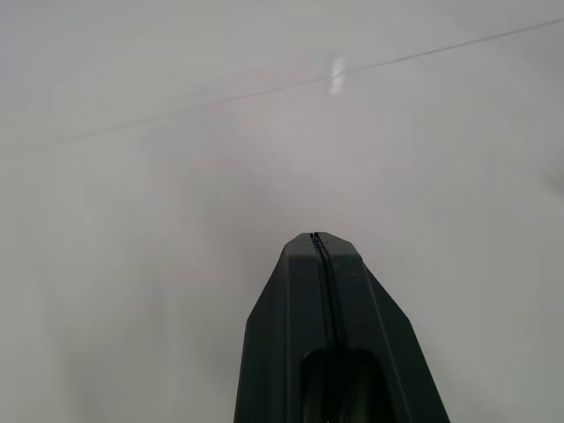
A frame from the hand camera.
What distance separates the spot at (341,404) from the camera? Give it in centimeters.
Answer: The camera is 6.4 cm from the spot at (341,404).
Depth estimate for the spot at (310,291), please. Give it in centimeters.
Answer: The spot at (310,291) sits about 6.8 cm away.
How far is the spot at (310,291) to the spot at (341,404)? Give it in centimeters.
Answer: approx 2.1 cm
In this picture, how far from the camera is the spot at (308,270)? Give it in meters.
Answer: Roughly 0.071 m.
